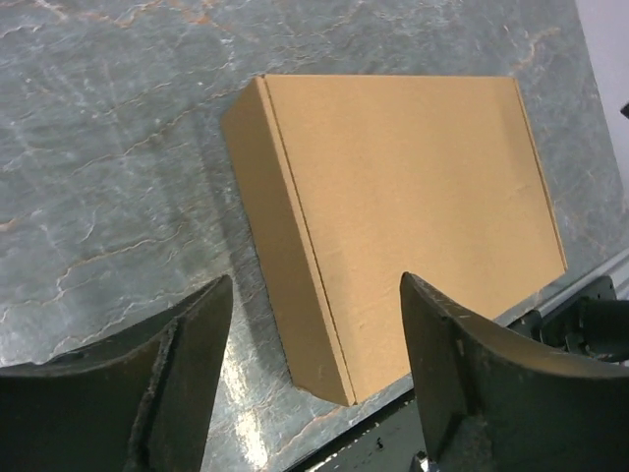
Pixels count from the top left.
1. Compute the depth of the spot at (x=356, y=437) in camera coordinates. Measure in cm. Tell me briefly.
The depth is 27.0 cm.
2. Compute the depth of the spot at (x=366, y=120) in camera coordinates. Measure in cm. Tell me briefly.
The depth is 23.4 cm.
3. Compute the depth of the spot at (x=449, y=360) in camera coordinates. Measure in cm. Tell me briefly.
The depth is 9.7 cm.
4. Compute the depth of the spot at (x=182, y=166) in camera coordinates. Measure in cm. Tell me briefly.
The depth is 23.2 cm.
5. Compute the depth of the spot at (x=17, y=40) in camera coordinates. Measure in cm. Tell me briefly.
The depth is 19.6 cm.
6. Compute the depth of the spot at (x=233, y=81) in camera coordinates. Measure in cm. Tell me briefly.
The depth is 25.8 cm.
